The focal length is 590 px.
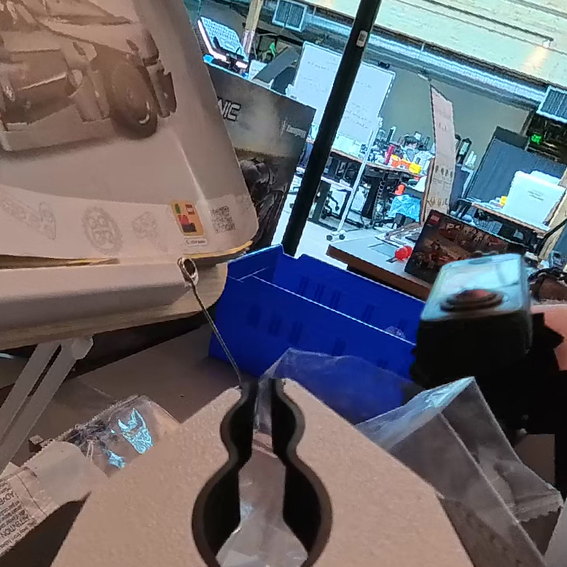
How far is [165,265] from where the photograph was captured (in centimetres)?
25.5

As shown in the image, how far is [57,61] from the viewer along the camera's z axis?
263mm

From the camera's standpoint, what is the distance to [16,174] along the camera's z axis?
216 mm

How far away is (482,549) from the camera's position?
7.9cm

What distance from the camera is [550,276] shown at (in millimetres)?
2405

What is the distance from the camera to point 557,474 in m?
0.29

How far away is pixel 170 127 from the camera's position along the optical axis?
1.021 ft

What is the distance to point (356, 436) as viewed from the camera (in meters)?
0.11
